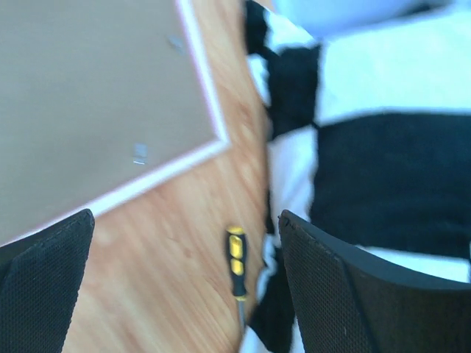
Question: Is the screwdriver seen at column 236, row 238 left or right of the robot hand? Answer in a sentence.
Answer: The screwdriver seen at column 236, row 238 lies to the gripper's right.

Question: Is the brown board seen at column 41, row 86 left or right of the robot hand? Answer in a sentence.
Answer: The brown board seen at column 41, row 86 lies to the gripper's left.

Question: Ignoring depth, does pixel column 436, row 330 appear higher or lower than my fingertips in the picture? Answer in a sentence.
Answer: Pixel column 436, row 330 is lower in the picture.

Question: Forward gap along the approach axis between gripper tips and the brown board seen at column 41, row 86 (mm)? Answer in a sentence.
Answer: Looking down the gripper's axis, the fingertips are behind the brown board seen at column 41, row 86 by 162 millimetres.

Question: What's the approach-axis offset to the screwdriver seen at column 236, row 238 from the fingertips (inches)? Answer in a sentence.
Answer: Counting only the direction the gripper points, the screwdriver seen at column 236, row 238 is ahead of the jaw tips by 4.8 inches.

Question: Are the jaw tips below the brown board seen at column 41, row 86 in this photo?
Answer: Yes.

